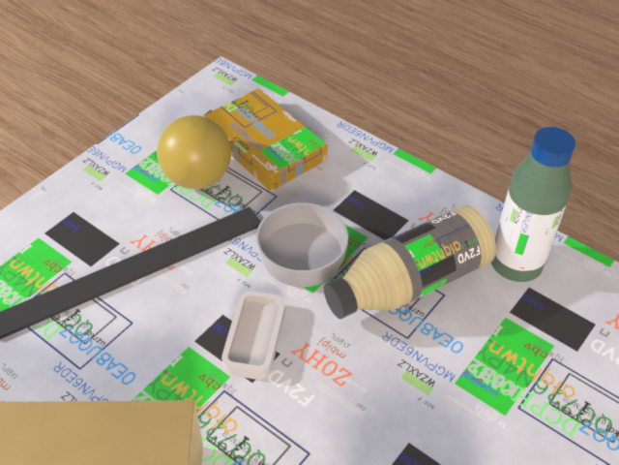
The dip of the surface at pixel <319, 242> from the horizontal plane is 0 degrees.
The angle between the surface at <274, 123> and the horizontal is 0 degrees.
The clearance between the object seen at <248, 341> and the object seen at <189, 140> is 12 centimeters.
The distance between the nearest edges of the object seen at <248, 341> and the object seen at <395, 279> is 3 centimeters.
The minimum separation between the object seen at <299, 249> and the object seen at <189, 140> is 6 centimeters.
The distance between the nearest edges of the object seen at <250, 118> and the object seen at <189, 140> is 1 centimeter.
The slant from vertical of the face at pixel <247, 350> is 90 degrees.
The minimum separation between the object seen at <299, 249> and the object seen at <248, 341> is 2 centimeters.
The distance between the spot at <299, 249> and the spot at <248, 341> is 10 centimeters.
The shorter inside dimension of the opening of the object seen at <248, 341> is 3 centimeters.
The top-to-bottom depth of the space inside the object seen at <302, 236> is 2 centimeters.
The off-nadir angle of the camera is 41 degrees.
